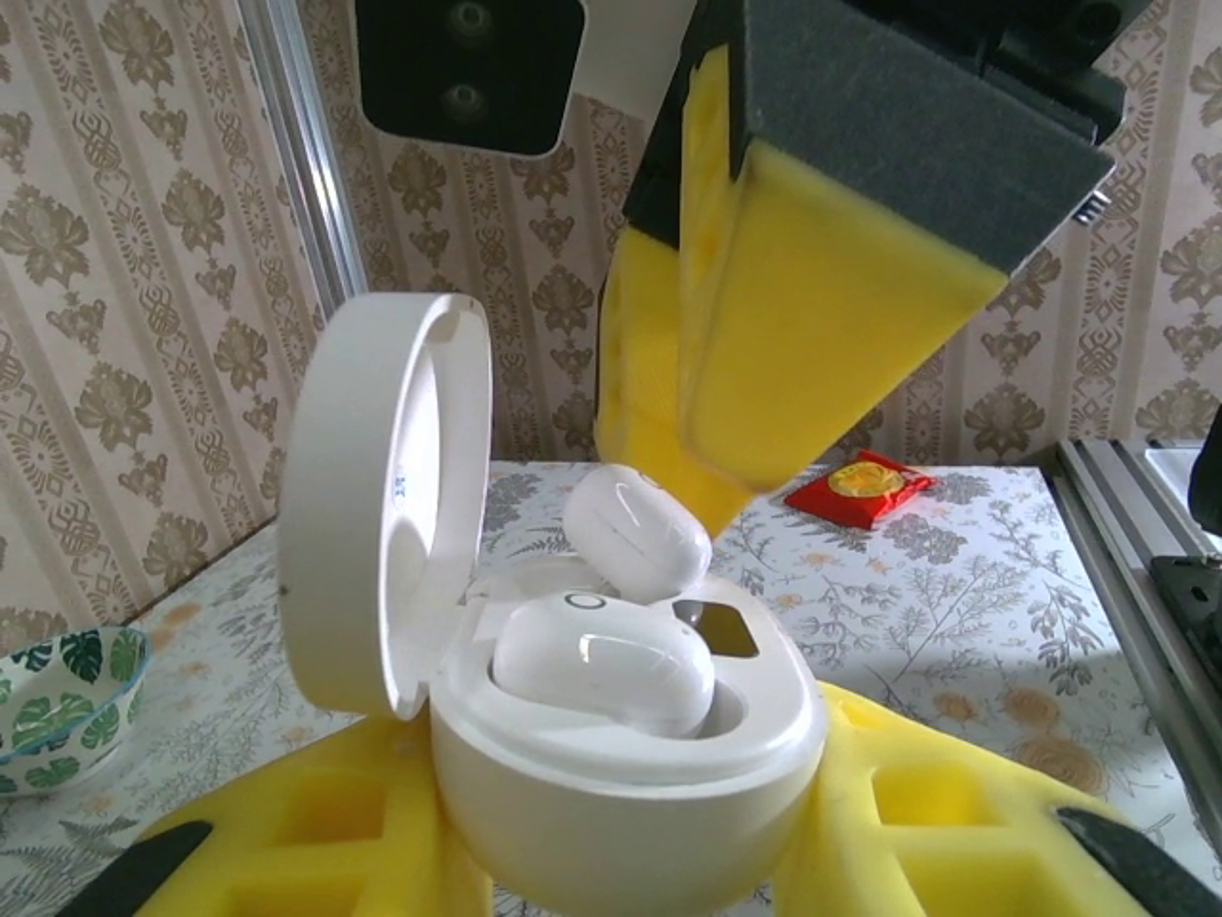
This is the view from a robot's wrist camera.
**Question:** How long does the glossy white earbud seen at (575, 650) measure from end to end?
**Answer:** 0.9 inches.

